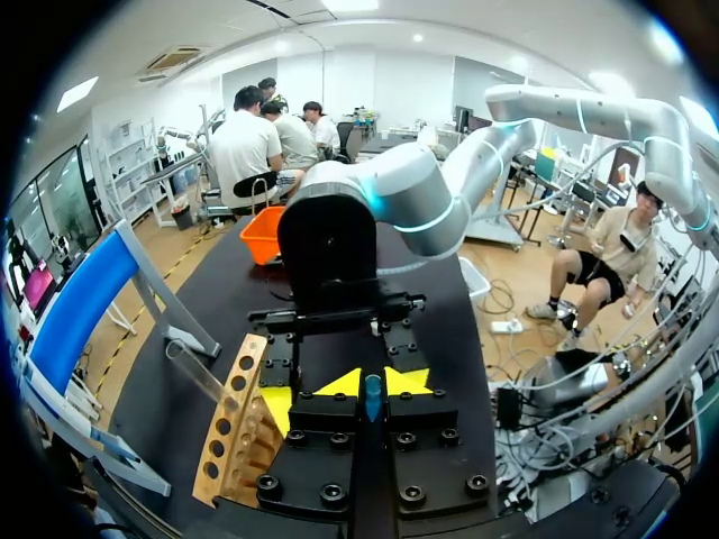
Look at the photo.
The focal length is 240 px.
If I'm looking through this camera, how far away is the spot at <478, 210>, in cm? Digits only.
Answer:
238.6
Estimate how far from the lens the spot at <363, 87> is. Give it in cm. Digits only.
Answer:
362.9
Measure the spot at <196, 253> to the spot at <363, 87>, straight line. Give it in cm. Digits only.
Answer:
433.7
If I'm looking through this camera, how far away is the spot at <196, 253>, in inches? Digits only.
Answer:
72.7
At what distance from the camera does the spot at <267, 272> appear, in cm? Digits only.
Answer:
51.9
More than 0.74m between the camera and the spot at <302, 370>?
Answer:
no
